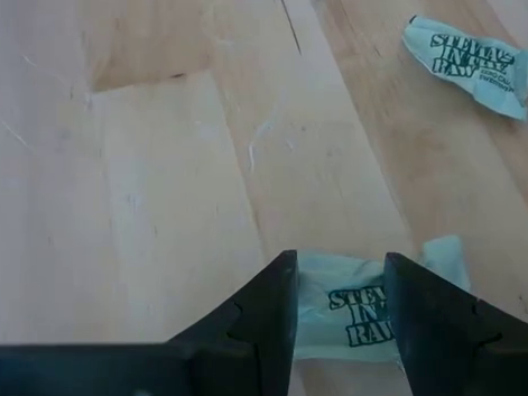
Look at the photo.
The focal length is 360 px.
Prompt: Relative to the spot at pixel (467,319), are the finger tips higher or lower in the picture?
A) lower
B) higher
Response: B) higher

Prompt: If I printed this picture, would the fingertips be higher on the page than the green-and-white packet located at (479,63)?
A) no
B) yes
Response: A) no

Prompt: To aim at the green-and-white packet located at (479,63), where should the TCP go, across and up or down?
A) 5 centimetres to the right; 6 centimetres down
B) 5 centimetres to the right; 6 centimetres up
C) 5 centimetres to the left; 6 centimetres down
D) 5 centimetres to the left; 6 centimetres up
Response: B) 5 centimetres to the right; 6 centimetres up

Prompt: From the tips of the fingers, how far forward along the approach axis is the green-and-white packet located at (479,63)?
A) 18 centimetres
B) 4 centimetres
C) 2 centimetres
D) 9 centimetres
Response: B) 4 centimetres

